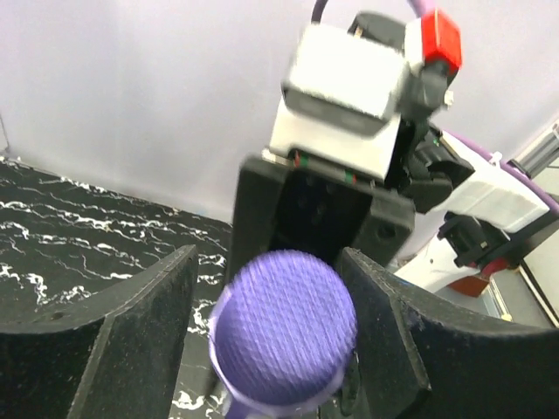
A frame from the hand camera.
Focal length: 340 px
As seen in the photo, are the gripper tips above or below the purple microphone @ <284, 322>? Above.
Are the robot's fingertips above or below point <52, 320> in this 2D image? Above.
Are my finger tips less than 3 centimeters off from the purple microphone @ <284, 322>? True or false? False.
